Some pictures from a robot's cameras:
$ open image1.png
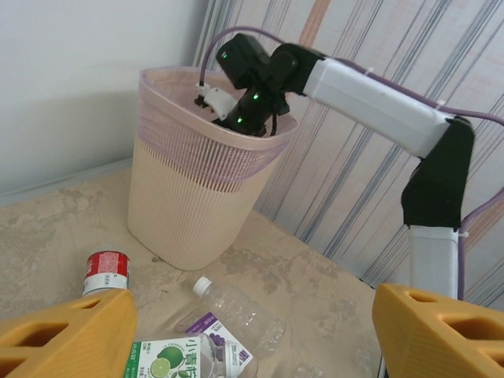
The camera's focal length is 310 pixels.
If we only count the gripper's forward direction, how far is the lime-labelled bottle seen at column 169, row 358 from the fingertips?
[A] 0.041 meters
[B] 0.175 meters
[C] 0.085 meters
[B] 0.175 meters
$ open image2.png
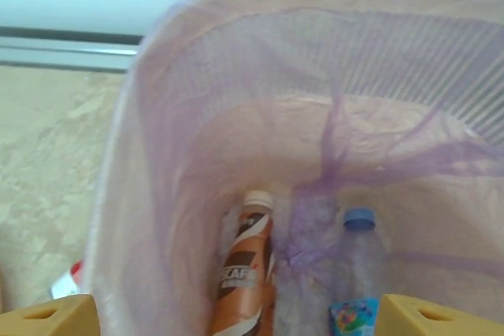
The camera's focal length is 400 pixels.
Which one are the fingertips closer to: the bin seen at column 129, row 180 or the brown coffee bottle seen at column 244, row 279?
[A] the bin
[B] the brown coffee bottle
[A] the bin
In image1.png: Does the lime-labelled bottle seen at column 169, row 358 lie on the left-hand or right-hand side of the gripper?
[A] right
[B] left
[B] left
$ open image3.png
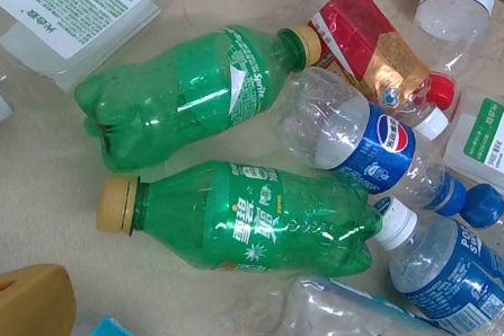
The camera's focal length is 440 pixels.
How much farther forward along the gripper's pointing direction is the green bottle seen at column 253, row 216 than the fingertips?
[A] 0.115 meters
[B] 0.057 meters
[A] 0.115 meters
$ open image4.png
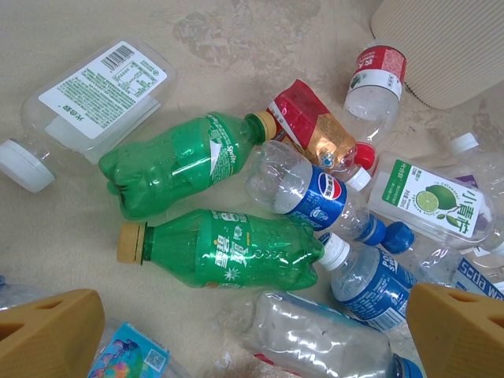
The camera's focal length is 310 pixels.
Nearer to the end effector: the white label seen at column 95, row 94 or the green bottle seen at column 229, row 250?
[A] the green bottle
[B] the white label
[A] the green bottle
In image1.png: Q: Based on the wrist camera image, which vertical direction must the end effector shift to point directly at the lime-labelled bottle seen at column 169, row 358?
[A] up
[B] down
[B] down
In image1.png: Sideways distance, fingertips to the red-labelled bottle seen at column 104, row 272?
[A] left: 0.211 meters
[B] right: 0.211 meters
[A] left: 0.211 meters
